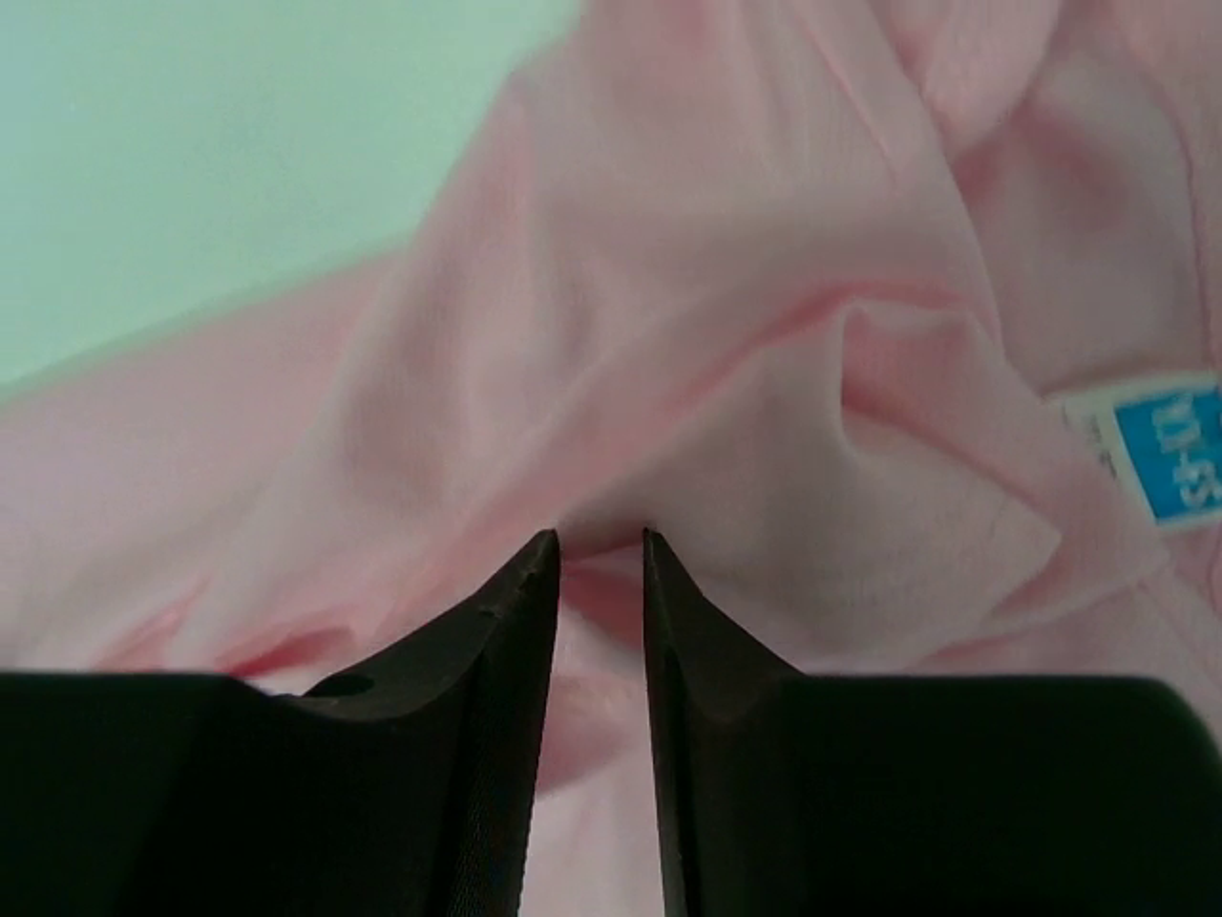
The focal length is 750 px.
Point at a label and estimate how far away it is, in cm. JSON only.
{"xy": [1163, 446], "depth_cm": 11.7}
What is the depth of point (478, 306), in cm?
15.0
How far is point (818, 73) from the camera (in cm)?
11.9
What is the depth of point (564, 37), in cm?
13.2
